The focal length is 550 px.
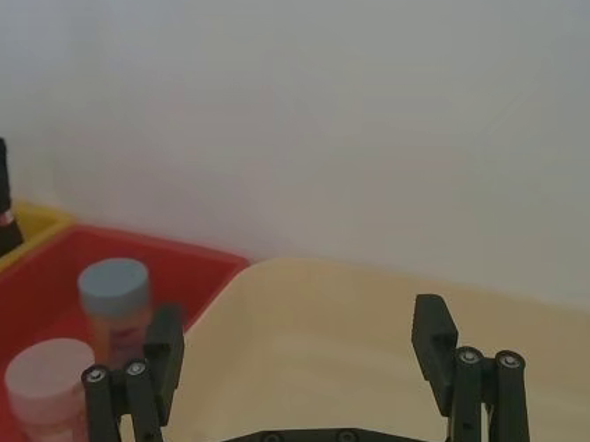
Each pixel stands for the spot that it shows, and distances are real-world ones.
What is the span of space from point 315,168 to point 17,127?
0.283 meters

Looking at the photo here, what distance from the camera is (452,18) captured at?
13.46 inches

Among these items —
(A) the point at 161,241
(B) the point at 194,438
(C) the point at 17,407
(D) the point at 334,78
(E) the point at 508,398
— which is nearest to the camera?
(E) the point at 508,398

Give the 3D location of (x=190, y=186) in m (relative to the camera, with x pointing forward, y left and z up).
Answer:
(0.459, 0.088, 0.029)

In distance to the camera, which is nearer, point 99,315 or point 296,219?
point 99,315

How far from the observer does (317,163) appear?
1.369 feet

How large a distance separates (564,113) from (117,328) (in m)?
0.327

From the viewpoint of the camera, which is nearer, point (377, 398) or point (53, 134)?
point (377, 398)

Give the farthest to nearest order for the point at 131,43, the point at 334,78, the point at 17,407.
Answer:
1. the point at 131,43
2. the point at 334,78
3. the point at 17,407

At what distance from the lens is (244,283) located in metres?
0.412

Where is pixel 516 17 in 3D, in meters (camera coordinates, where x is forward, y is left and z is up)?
(0.329, -0.133, 0.122)

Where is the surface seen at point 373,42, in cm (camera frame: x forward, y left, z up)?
(36.5, -5.2, 11.9)

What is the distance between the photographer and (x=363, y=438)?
0.117 metres

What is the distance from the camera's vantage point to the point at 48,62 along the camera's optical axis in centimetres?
45.2

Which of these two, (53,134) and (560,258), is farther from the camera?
(53,134)

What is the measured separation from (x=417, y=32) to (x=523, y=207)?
139 millimetres

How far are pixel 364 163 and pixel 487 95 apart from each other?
97 mm

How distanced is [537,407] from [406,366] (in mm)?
95

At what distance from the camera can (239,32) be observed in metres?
0.391

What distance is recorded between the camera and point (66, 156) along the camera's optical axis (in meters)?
0.487

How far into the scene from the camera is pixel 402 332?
1.411ft

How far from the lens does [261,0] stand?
0.376 metres

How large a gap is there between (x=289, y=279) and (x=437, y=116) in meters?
0.165
